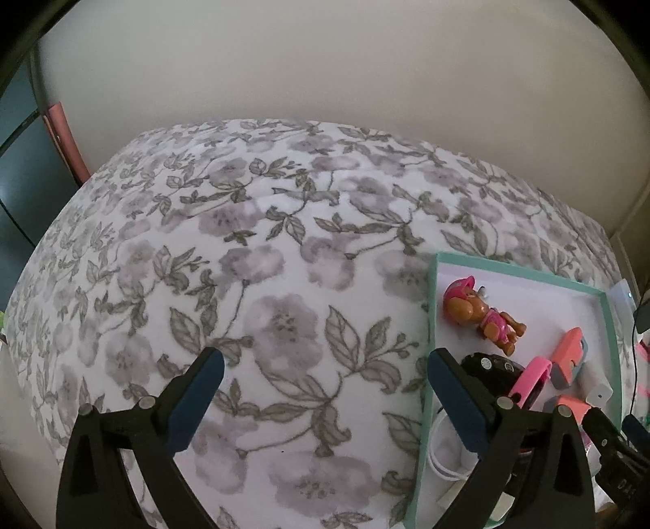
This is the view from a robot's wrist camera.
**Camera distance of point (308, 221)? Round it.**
26 cm.

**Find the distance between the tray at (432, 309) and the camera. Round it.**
18 cm.

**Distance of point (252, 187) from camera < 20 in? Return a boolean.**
True

